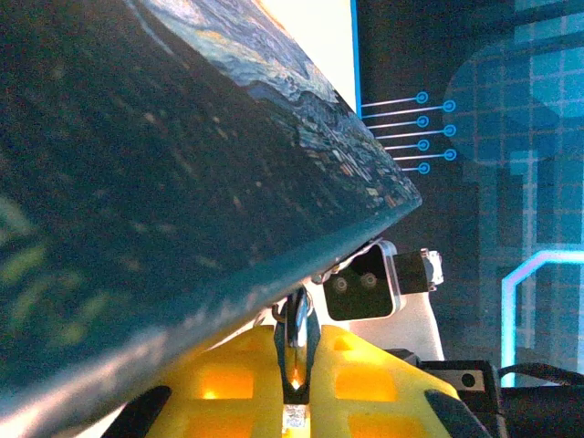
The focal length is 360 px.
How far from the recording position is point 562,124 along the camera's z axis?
484mm

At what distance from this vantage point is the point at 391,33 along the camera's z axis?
56.6 cm

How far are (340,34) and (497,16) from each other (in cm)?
23.2

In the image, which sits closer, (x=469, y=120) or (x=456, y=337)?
(x=469, y=120)

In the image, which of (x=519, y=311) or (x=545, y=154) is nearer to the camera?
(x=545, y=154)

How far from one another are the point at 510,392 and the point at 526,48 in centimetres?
48.6

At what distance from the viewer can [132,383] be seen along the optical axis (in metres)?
0.042

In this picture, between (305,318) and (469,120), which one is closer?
(305,318)

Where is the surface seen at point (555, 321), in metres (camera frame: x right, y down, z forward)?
(0.388, 0.152, 0.518)

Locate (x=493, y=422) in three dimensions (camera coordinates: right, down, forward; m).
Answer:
(0.086, 0.087, 0.150)

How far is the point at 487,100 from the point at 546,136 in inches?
3.68

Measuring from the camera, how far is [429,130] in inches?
22.03

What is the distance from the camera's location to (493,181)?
529 mm

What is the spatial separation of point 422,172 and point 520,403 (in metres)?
0.422

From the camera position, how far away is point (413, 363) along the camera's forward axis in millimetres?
162

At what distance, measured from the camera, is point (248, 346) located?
7.9 centimetres

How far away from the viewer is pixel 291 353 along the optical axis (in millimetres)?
75
